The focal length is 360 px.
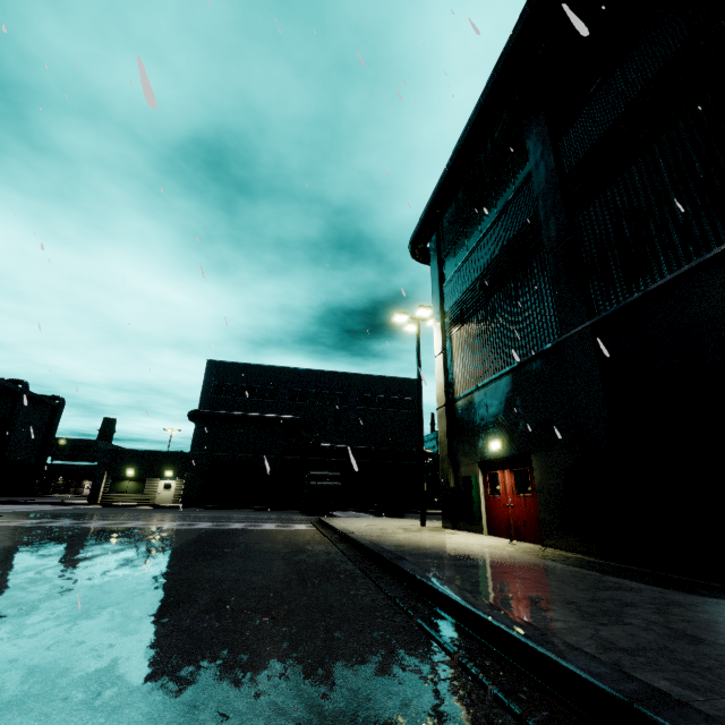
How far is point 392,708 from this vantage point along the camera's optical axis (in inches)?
94.8

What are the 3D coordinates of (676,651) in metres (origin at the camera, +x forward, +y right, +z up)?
(2.78, 2.41, -2.22)

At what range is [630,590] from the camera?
4.75 metres

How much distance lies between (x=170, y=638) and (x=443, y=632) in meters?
2.65

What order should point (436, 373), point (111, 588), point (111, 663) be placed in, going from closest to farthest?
point (111, 663)
point (111, 588)
point (436, 373)

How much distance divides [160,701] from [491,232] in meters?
14.6

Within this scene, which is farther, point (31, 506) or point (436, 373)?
point (31, 506)

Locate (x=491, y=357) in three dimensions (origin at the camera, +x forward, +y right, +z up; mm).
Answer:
(12719, 4511, 179)

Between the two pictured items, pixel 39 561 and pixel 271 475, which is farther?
pixel 271 475

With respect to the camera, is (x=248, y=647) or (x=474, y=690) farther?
(x=248, y=647)

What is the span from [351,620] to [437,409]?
1267 cm

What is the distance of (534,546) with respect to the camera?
9.31 meters

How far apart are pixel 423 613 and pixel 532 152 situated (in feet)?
40.8

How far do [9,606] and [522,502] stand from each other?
1080 centimetres

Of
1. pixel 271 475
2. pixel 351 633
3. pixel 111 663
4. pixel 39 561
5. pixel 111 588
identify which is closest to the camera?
pixel 111 663

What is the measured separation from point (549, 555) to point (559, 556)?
18 cm

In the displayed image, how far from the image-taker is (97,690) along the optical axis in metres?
2.52

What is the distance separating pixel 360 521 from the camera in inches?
679

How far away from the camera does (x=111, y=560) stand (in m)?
7.29

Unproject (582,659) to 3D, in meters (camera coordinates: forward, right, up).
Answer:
(2.53, 1.53, -2.07)

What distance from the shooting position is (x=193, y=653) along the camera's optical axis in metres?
3.16

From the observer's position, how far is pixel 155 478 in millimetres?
35312

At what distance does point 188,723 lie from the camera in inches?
86.3
